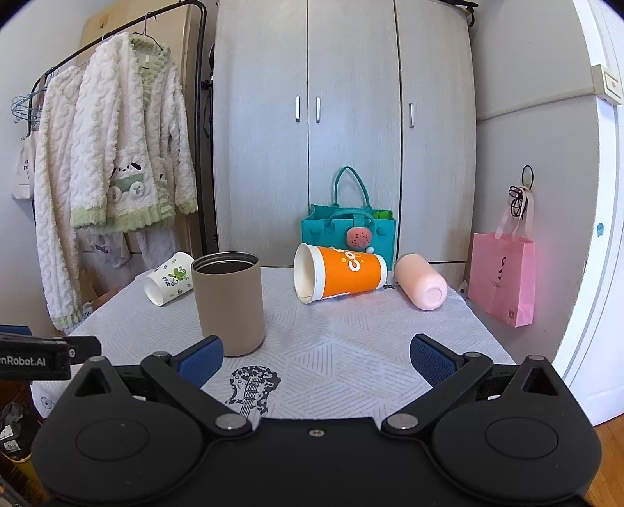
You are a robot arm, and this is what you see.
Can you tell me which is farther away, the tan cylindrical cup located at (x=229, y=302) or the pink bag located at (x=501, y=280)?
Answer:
The pink bag
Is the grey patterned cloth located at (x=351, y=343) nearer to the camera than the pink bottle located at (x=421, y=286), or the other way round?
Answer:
The grey patterned cloth
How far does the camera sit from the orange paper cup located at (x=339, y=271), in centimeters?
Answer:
Approximately 41.4 centimeters
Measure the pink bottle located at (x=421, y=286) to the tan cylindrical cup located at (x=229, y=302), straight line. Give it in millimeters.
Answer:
Approximately 263 millimeters
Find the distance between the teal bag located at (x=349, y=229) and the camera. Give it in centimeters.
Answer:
Approximately 86.1 centimeters
